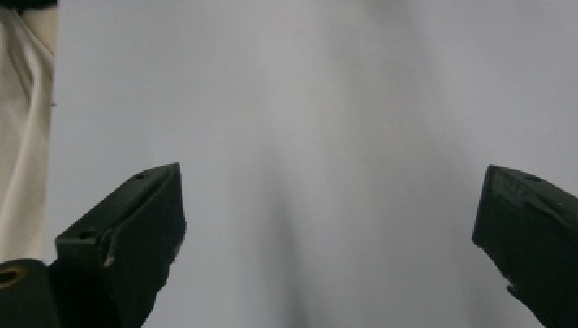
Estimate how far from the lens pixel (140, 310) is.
7.3cm.

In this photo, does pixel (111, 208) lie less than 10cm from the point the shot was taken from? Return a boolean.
True

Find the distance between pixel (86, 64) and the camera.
21.6cm.

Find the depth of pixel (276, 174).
19.1cm.

